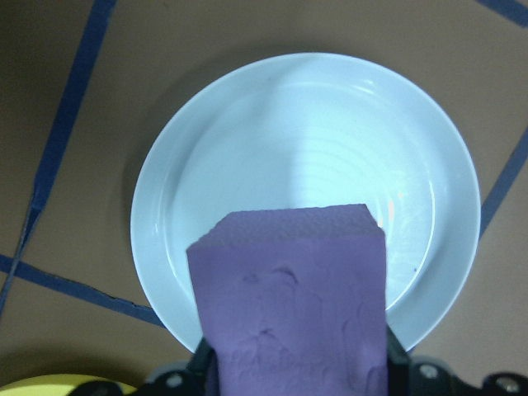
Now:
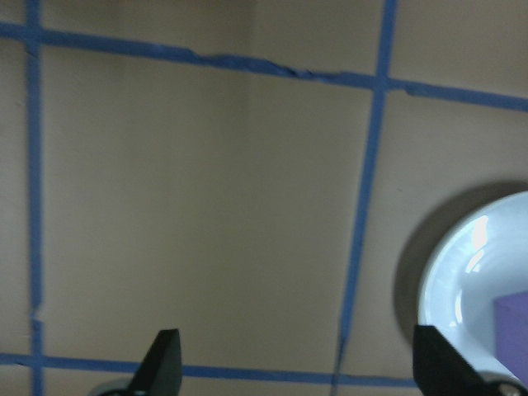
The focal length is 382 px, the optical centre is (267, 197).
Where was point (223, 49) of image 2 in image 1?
out of view
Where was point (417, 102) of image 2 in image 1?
out of view
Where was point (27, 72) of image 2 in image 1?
out of view
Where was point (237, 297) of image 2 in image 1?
out of view
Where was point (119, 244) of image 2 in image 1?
out of view
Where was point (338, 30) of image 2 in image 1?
out of view
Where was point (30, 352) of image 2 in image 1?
out of view
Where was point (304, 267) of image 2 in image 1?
out of view
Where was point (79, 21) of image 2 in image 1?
out of view
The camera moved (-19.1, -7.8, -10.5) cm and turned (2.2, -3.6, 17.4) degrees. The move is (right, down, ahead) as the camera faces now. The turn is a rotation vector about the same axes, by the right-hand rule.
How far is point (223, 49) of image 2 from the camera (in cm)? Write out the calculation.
In image 1: out of view, so can't triangulate
Depth ≈ 27.9 cm
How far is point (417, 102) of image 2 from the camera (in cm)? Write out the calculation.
In image 1: out of view, so can't triangulate
Depth ≈ 30.0 cm
